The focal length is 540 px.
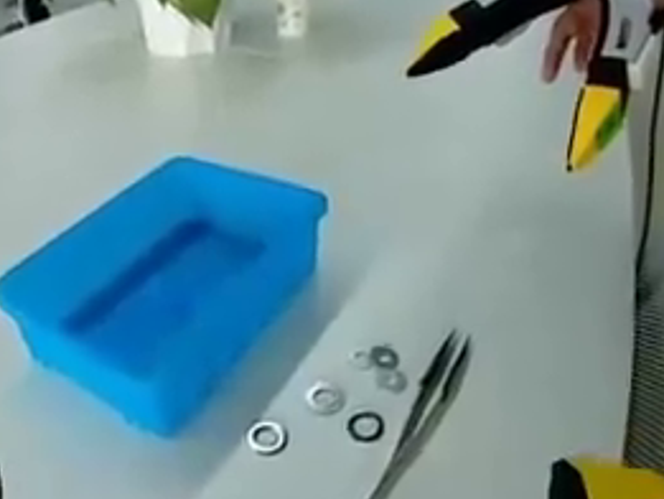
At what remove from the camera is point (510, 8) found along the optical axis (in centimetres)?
30.0

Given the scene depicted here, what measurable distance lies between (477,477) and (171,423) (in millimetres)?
146

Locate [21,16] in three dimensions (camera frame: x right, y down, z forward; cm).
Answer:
(-151.1, -115.3, 215.3)

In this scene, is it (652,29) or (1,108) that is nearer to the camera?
(652,29)

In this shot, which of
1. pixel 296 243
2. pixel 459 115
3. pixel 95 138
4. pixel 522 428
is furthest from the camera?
pixel 459 115

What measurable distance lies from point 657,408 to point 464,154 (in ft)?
0.956

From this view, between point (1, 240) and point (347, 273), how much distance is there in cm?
26.8

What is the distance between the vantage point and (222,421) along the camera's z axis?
0.254m

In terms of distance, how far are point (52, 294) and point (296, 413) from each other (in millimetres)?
157

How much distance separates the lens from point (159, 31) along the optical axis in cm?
71.2

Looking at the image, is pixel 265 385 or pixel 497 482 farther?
pixel 265 385

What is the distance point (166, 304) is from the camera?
315 millimetres

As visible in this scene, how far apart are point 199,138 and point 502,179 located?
0.287 metres

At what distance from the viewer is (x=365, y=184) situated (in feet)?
1.432

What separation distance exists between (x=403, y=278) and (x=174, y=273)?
148 millimetres

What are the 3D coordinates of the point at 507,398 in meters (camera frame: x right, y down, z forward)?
(0.094, 0.079, 0.268)

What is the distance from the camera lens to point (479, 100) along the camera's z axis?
0.599 m

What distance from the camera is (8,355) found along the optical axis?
27.4cm

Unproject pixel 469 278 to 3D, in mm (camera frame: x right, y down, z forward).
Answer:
(90, 19, 345)

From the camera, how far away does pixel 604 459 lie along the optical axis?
0.235 m

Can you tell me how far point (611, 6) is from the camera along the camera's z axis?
26.6cm

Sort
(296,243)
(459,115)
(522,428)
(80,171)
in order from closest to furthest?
(522,428) < (296,243) < (80,171) < (459,115)

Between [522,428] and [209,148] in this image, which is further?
[209,148]
